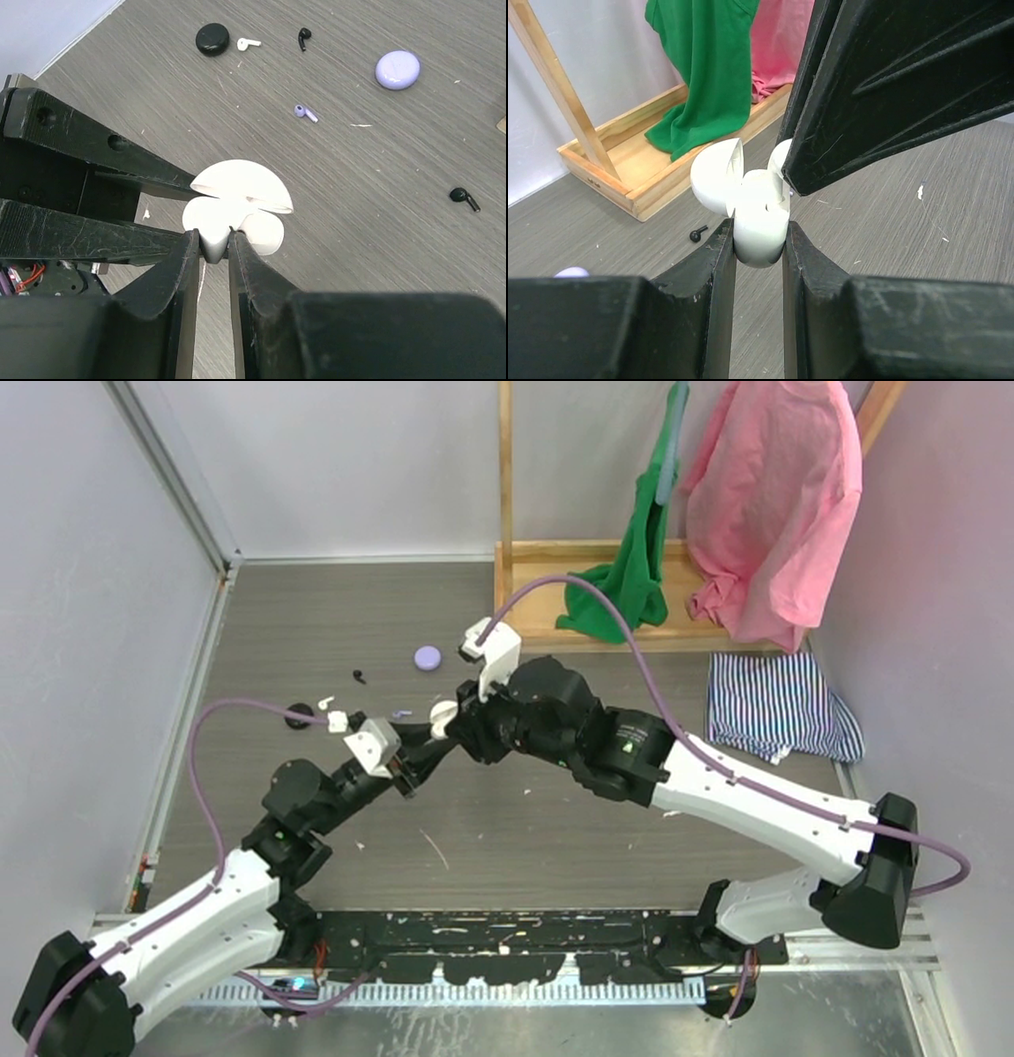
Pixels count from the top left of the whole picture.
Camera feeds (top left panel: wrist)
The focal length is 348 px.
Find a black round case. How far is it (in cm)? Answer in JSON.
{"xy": [213, 39], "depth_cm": 48.4}
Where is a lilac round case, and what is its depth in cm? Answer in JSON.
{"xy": [397, 69], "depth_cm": 41.1}
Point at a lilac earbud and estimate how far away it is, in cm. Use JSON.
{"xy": [303, 112], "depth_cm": 43.7}
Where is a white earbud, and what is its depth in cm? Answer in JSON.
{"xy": [217, 235], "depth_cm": 14.0}
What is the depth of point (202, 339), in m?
0.395
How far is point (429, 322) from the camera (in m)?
0.032
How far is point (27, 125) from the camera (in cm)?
13.4
